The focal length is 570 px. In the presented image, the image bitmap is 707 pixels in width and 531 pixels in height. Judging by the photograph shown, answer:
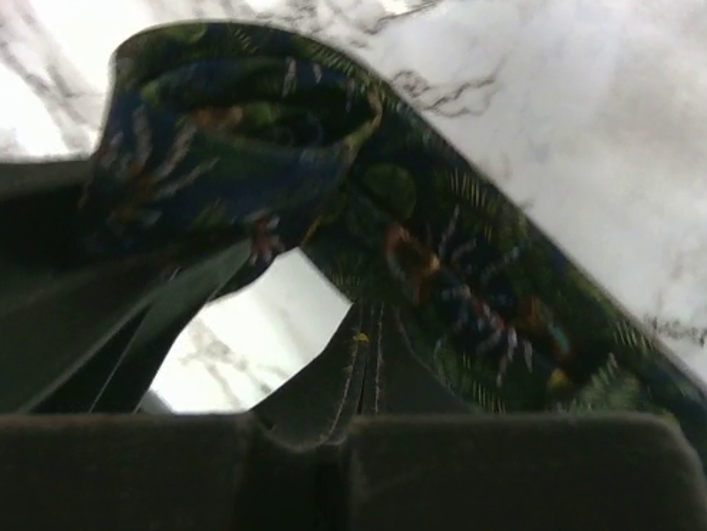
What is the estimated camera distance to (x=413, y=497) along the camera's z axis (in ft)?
0.101

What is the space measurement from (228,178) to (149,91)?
0.021 m

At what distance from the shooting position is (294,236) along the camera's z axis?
0.150 meters

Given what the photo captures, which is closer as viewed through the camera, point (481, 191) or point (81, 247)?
point (81, 247)

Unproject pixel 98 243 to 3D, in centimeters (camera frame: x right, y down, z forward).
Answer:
(-4.9, -0.4, 11.1)

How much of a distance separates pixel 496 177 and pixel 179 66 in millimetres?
78

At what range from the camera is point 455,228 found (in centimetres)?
14.5

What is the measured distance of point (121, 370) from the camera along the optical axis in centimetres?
12.5

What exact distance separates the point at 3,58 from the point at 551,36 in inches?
9.08

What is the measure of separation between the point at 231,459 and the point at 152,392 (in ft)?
0.873

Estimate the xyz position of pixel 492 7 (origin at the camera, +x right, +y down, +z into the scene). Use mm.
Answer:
(32, -60, 126)

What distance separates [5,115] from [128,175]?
0.664 feet

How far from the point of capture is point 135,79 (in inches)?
3.98

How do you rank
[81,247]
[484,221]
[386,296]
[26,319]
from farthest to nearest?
[386,296] > [484,221] > [81,247] > [26,319]

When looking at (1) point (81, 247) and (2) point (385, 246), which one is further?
(2) point (385, 246)

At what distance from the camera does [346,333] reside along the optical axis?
124 mm

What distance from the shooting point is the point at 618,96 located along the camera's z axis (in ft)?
0.386

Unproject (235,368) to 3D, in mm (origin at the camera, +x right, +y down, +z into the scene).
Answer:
(-47, 42, 235)

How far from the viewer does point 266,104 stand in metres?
0.134

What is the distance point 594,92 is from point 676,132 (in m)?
0.019

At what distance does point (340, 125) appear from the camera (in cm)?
14.1

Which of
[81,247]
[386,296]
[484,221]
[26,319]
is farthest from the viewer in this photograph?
[386,296]

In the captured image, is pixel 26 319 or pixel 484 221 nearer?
pixel 26 319
